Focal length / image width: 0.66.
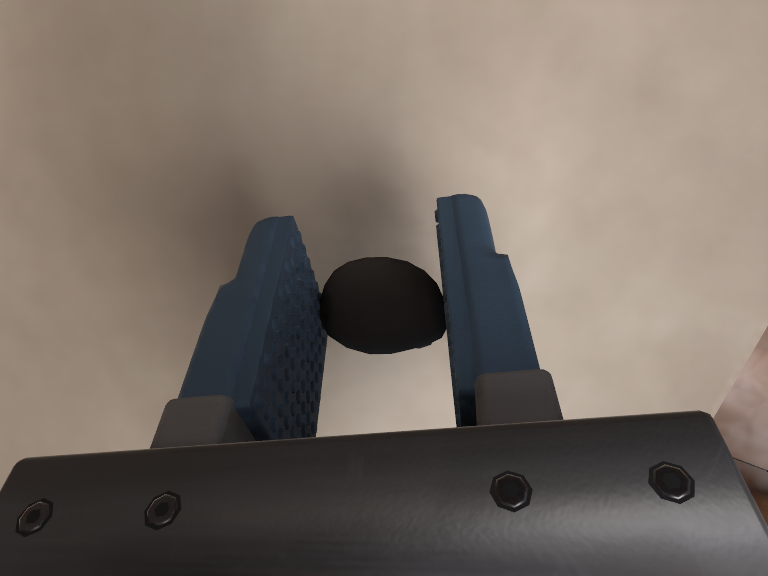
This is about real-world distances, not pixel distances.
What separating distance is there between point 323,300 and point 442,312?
0.100 ft

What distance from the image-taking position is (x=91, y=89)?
0.177 m

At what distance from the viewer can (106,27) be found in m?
0.172

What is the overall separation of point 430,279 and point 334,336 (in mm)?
29

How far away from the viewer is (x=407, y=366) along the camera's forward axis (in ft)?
0.622

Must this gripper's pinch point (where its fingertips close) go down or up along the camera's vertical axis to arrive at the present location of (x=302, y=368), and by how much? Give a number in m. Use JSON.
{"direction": "down", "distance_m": 0.024}

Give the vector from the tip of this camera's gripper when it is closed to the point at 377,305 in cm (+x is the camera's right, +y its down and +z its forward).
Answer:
(0.0, 1.0, -0.3)

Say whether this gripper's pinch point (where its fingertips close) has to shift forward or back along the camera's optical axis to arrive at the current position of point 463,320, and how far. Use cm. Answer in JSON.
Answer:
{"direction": "back", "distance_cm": 4.3}

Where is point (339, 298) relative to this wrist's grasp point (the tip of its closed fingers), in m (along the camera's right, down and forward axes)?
(-0.009, 0.009, -0.001)

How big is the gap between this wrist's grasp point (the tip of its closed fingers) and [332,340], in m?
0.066

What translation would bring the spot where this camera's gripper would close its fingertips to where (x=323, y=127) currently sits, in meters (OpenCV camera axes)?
(-0.019, -0.048, 0.042)

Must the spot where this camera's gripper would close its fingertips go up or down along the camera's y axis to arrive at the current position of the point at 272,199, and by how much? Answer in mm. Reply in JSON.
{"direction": "up", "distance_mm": 25}

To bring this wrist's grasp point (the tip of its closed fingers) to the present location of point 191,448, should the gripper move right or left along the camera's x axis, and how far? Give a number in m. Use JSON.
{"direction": "left", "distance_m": 0.025}

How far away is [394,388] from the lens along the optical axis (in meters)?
0.192

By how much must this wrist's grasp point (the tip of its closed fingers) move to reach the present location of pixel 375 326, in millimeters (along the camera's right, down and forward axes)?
(0, 15, -4)

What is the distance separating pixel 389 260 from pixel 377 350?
23 mm

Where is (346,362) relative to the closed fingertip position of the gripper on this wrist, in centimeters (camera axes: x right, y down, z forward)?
(-1.2, 3.4, 6.0)

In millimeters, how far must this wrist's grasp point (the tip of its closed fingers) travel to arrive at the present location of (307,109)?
72

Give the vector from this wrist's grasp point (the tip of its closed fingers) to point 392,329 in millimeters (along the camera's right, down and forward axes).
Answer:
(4, 16, -4)

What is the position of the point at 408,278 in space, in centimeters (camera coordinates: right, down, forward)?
(0.6, -0.2, 12.9)
